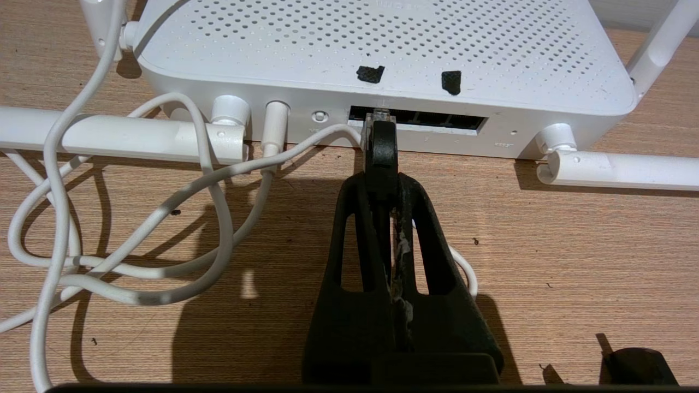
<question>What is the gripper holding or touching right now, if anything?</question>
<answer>The gripper's tips are at a clear cable plug by one of the ports.</answer>
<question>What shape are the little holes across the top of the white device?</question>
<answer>Small and round</answer>
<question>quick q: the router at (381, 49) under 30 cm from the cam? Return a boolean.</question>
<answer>true</answer>
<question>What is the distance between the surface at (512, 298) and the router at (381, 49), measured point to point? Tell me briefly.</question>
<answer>approx 10.5 cm</answer>
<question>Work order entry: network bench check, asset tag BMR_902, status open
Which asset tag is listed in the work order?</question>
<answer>BMR_902</answer>
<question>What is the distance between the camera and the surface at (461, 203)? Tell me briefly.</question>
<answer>Close to 14.7 cm.</answer>
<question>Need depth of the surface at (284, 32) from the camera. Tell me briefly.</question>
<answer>Around 13.1 cm.</answer>
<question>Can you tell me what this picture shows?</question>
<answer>A black gripper is reaching a cable plug at the port of a white router with antennas, which sits on a wood-grain surface with white cables beside it.</answer>
